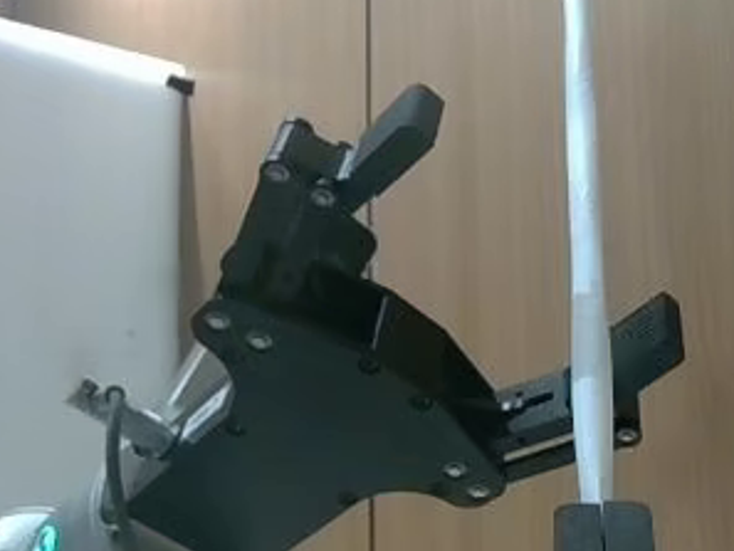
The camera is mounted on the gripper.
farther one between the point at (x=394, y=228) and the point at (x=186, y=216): the point at (x=186, y=216)
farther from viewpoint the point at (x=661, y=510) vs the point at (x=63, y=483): the point at (x=63, y=483)
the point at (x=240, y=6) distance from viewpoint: 40.9 in
